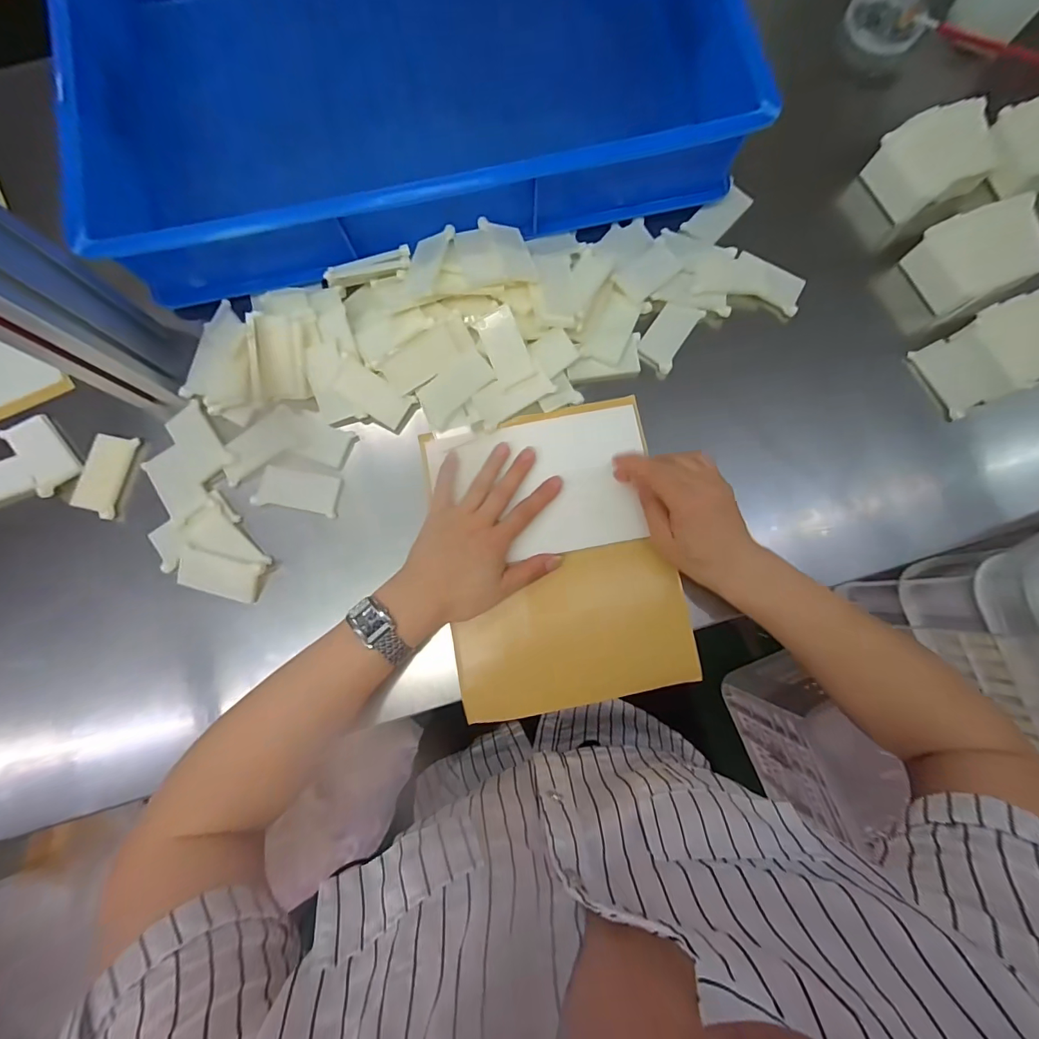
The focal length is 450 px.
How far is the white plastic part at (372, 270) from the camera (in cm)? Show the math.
Edge pixels: (326, 282), (410, 256)
Physical span ≈ 8.2 cm
Span in pixels = √((410 − 326)² + (282 − 256)²) = 88 px
Distance from the camera = focal length × physical span / span in pixels = 450 × 8.2 / 88 = 41.9 cm
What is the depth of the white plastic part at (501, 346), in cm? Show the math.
Edge pixels: (490, 313), (521, 381)
Physical span ≈ 6.8 cm
Span in pixels = √((521 − 490)² + (381 − 313)²) = 75 px
Distance from the camera = focal length × physical span / span in pixels = 450 × 6.8 / 75 = 40.8 cm
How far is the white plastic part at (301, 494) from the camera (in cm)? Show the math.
Edge pixels: (258, 484), (339, 497)
Physical span ≈ 7.3 cm
Span in pixels = √((339 − 258)² + (497 − 484)²) = 82 px
Distance from the camera = focal length × physical span / span in pixels = 450 × 7.3 / 82 = 40.1 cm
